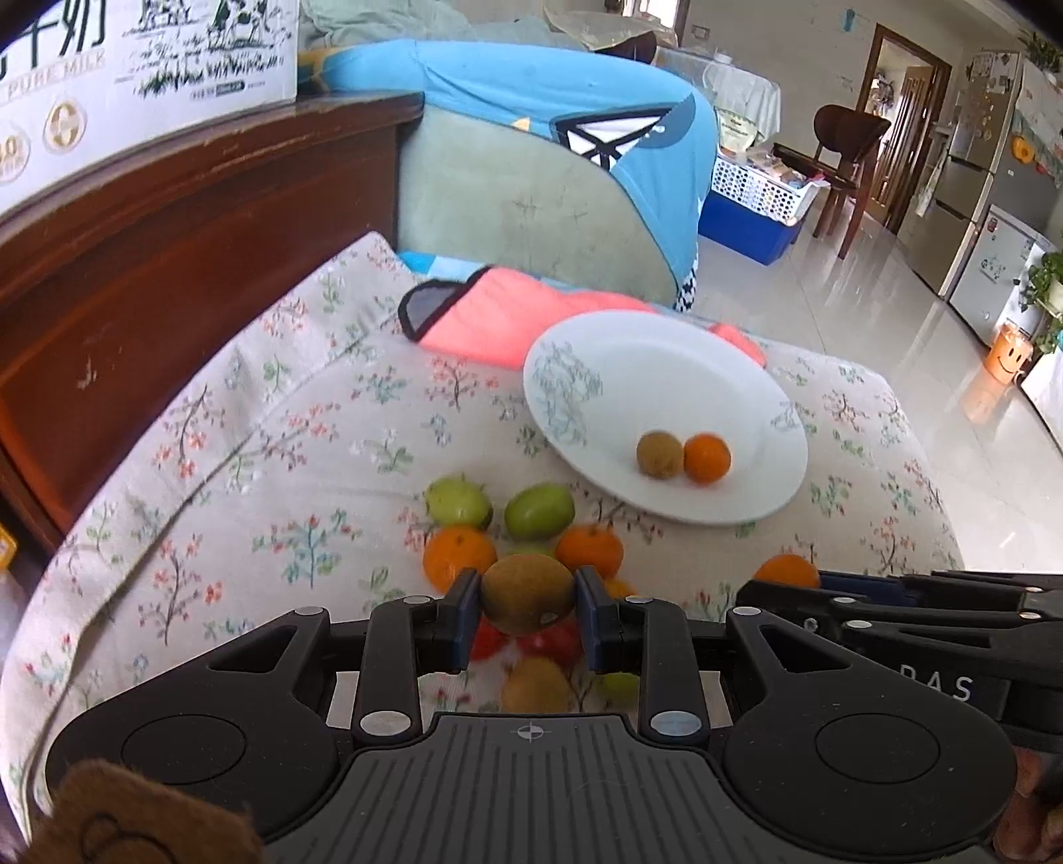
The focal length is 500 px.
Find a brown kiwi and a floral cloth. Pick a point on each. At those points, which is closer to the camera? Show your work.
Brown kiwi: at (525, 592), depth ≈ 13.9 cm
Floral cloth: at (271, 493), depth ≈ 24.8 cm
Depths: 13.9 < 24.8
Closer to the camera: brown kiwi
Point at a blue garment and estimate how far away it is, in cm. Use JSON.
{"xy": [533, 88], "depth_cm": 36.9}
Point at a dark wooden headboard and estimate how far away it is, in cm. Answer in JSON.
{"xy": [138, 268], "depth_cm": 19.6}
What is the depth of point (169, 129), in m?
0.203
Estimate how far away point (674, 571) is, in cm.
24.6
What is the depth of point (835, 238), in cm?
217.5
